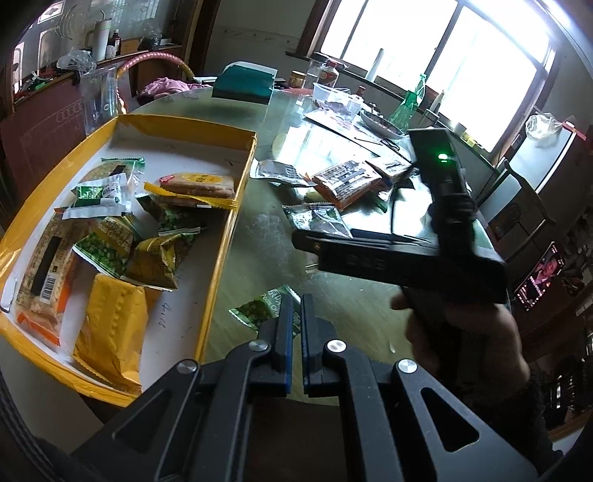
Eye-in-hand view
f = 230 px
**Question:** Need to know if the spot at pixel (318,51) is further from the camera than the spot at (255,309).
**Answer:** yep

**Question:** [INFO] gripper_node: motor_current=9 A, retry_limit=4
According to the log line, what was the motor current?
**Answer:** The motor current was 9 A.

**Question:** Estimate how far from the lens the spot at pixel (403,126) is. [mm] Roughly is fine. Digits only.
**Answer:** 791

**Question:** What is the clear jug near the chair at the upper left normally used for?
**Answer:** It is normally used for holding and pouring drinks such as water.

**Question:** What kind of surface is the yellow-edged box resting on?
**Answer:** It is resting on a table with a shiny, reflective top.

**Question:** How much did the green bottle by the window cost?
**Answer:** The photo can't tell us.

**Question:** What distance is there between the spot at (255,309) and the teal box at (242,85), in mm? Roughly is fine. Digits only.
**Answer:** 501

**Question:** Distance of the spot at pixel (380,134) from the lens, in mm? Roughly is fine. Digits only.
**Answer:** 625

